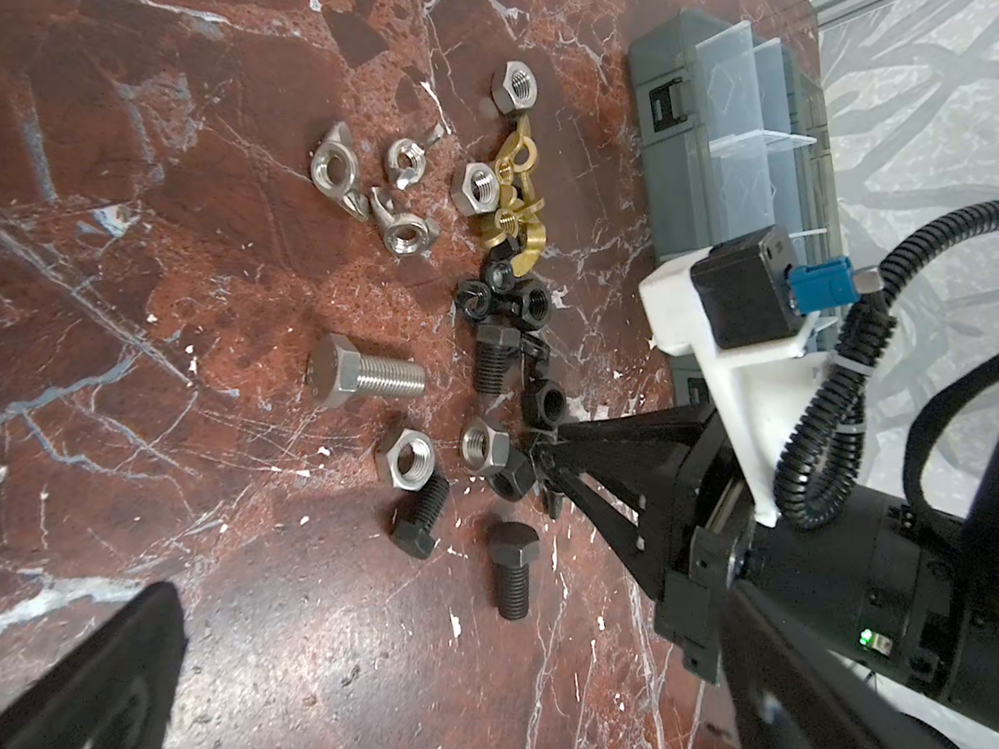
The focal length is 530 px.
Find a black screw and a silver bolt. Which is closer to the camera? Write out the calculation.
Black screw: pixel (514, 537), depth ≈ 26.2 cm
Silver bolt: pixel (346, 372), depth ≈ 20.2 cm
Depths: 20.2 < 26.2
Answer: silver bolt
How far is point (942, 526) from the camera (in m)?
0.17
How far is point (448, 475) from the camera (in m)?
0.26
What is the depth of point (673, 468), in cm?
20.9
